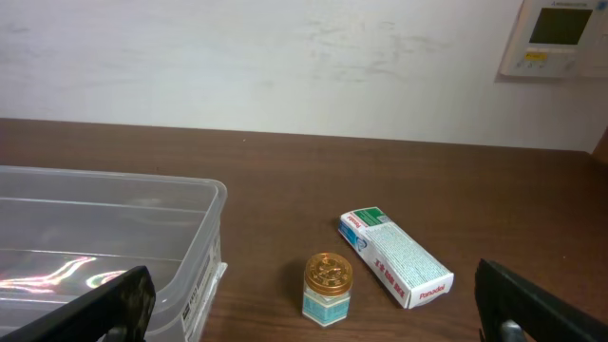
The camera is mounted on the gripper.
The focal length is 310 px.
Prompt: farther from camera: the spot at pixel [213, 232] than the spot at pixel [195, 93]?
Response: no

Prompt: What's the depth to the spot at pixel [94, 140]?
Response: The camera is 562 millimetres from the spot at pixel [94, 140].

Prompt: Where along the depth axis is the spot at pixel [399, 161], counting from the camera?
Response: Roughly 543 millimetres from the viewpoint.

